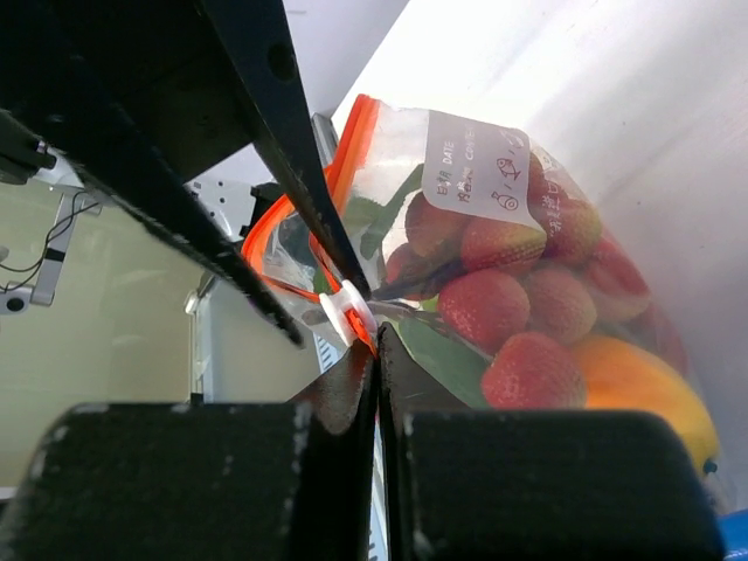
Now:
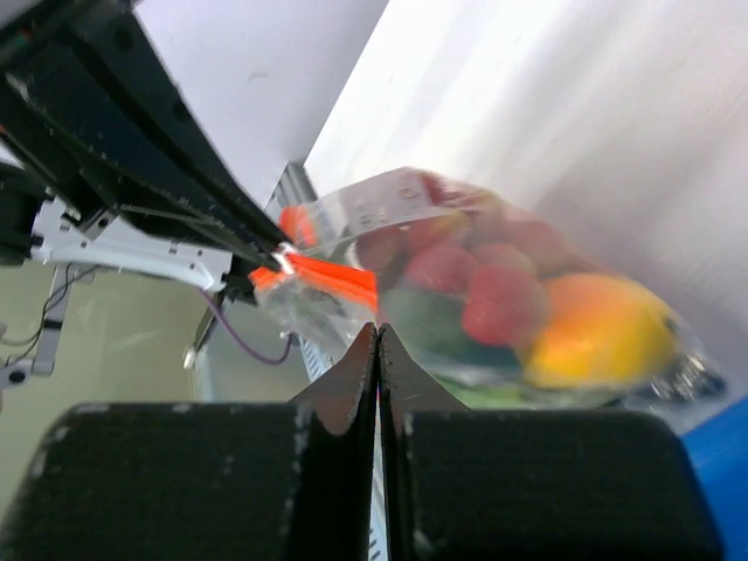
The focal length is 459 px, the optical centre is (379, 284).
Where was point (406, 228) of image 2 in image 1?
moved
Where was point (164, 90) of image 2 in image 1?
moved
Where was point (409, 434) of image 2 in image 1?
on the gripper
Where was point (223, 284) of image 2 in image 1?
[241, 238]
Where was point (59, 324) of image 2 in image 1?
[61, 254]
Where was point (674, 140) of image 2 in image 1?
out of view
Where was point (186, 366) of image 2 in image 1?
[188, 311]
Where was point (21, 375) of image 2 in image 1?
[20, 303]
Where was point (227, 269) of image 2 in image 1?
[248, 221]
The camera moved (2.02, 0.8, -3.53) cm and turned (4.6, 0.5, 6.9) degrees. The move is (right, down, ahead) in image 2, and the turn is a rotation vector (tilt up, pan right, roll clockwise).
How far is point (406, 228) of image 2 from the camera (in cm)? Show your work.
Match in image 1: it moved, so can't triangulate
Depth by eye ≈ 25.3 cm
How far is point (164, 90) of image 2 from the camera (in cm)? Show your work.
Match in image 1: it moved, so can't triangulate
Depth by eye ≈ 19.1 cm
